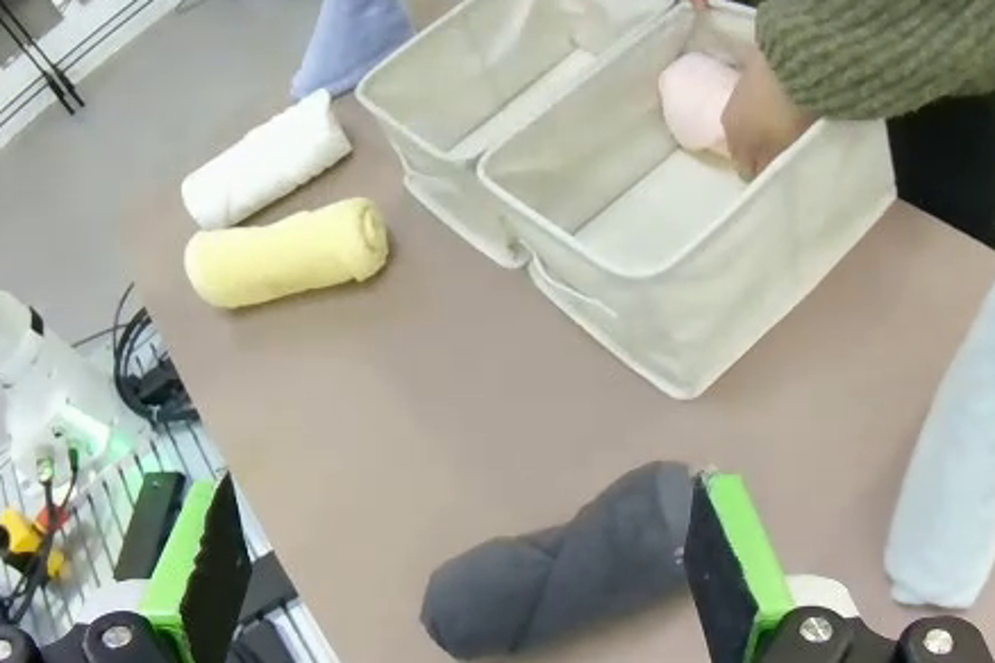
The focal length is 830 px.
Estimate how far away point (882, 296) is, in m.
0.596
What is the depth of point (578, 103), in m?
0.702
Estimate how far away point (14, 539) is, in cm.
91.3
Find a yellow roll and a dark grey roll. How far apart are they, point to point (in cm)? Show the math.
Yellow roll: pixel (248, 264), depth ~ 83.6 cm
Dark grey roll: pixel (516, 593), depth ~ 49.2 cm
Gap in the image plane ~ 32.7 cm
Depth gap = 83.6 - 49.2 = 34.4 cm
Straight-line distance = sqrt(gap in the image plane**2 + depth gap**2) = sqrt(32.7**2 + 34.4**2) = 47.5 cm
